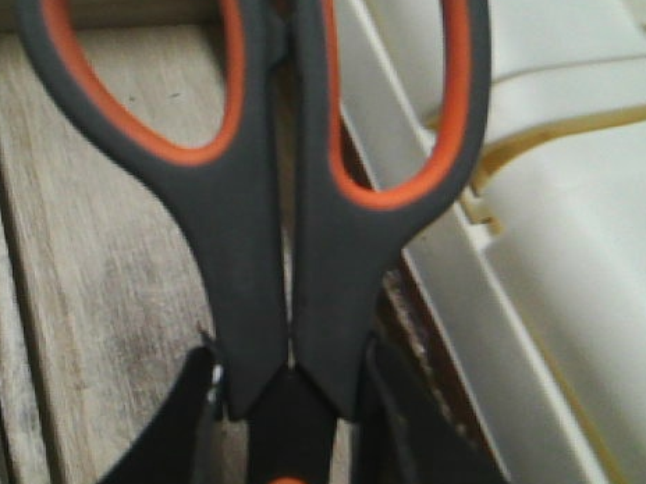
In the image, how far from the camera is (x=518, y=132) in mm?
157

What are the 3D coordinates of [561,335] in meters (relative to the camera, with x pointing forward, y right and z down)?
(0.149, 0.050, 0.020)

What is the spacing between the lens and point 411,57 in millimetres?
171

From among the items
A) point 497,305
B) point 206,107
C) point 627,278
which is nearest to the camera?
point 627,278

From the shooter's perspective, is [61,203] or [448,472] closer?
[448,472]

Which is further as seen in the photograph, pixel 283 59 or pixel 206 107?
pixel 206 107

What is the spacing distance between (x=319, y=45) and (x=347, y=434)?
0.155 metres

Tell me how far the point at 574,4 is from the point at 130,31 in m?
0.186

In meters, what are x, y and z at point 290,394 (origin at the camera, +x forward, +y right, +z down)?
(0.110, -0.005, 0.024)

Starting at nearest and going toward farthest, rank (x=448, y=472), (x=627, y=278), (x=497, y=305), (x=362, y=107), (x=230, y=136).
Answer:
1. (x=448, y=472)
2. (x=230, y=136)
3. (x=627, y=278)
4. (x=497, y=305)
5. (x=362, y=107)

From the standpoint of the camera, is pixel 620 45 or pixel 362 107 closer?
pixel 620 45

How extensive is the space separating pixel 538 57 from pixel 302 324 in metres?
0.093

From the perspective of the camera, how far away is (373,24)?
182mm

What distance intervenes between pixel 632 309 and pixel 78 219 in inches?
7.24

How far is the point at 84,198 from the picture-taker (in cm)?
24.8

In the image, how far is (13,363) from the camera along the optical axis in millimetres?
182

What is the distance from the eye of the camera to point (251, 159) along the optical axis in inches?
3.96

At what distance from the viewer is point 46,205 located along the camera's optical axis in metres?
0.242

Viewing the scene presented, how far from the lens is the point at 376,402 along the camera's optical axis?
95 millimetres

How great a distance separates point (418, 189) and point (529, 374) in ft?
0.223

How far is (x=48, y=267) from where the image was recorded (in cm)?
23.3

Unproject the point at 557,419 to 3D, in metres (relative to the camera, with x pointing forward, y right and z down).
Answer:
(0.152, 0.050, 0.038)
